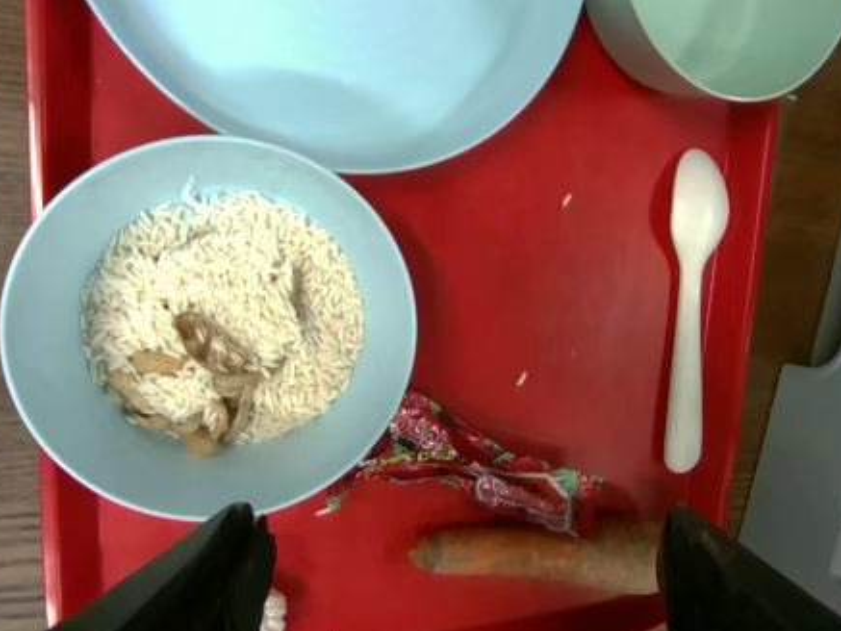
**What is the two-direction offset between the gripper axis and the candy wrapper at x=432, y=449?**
Left: 0.5 inches, then down: 3.8 inches

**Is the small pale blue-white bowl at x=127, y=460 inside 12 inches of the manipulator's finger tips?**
Yes

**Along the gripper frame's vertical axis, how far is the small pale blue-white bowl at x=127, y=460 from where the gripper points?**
Down: 2.3 inches

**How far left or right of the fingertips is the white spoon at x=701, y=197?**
Right: 4.4 inches

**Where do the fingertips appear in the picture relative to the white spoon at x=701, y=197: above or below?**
Below

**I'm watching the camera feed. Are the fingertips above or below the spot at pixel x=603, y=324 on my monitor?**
Below

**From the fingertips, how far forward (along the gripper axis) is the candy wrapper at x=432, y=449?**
5.6 inches

